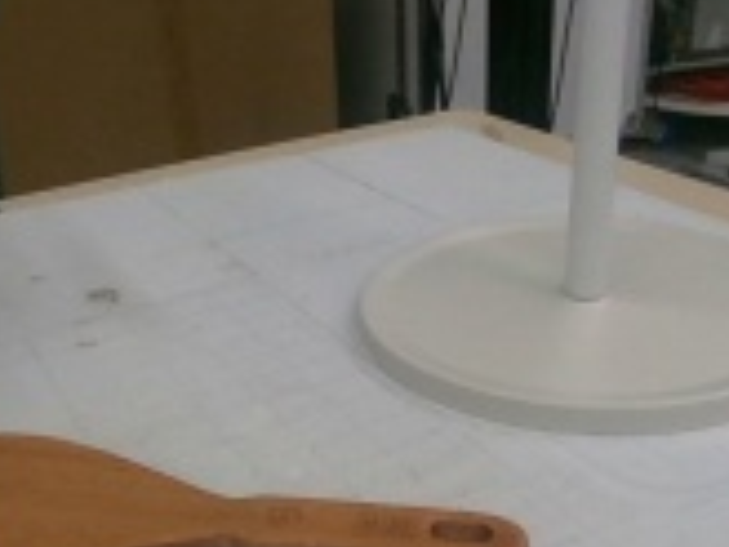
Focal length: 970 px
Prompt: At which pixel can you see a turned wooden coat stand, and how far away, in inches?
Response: I'd need a view that shows the turned wooden coat stand, and this one doesn't.

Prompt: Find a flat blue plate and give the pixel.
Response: No flat blue plate in view, so I can't say.

